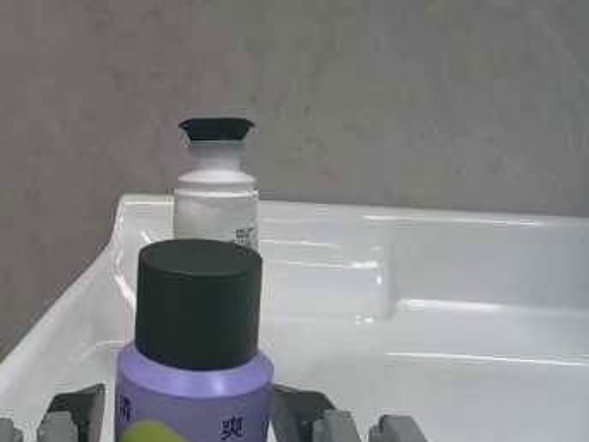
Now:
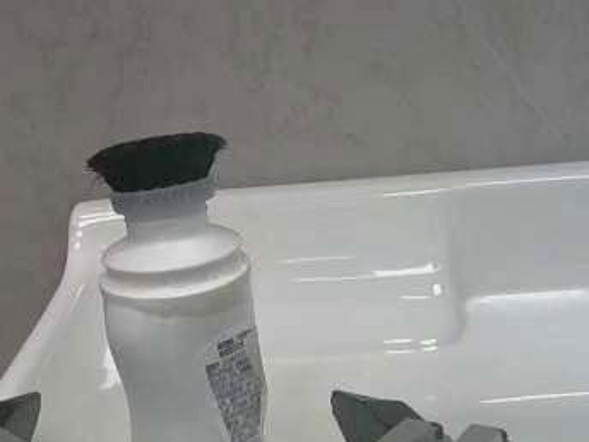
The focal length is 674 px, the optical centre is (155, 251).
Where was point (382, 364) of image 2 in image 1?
[331, 324]
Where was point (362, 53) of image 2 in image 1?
[344, 115]
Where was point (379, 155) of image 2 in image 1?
[348, 189]
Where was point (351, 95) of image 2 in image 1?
[334, 143]
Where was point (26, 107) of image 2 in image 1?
[98, 119]
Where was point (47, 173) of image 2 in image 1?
[104, 170]
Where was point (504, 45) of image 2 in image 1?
[443, 123]
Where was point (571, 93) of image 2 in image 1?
[486, 164]
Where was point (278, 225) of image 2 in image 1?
[270, 227]
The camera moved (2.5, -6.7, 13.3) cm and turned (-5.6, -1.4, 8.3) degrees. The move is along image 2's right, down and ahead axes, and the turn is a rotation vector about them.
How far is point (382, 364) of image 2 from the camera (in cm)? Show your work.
Same point in image 1: (331, 324)
Lens distortion: small
With the camera's turn undone = (331, 324) rotated by (5.6, 1.4, -8.3) degrees = (352, 231)
Shift in y = 231 - 364 = -133 px
Pixels from centre = 231 - 251 = -20 px
Depth = (focal length * move down - pixels from centre * move ahead) / shift = (674 * (-6.7) - (-20) * 13.3) / (-133) = (-4515.8 - (-266)) / (-133) = -4249.8 / (-133) = 32.0 cm
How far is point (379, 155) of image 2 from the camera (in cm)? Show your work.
Same point in image 1: (348, 189)
Lens distortion: small
With the camera's turn undone = (348, 189) rotated by (5.6, 1.4, -8.3) degrees = (353, 92)
Shift in y = 92 - 155 = -63 px
Pixels from centre = 92 - 251 = -159 px
Depth = (focal length * move down - pixels from centre * move ahead) / shift = (674 * (-6.7) - (-159) * 13.3) / (-63) = (-4515.8 - (-2114.7)) / (-63) = -2401.1 / (-63) = 38.1 cm
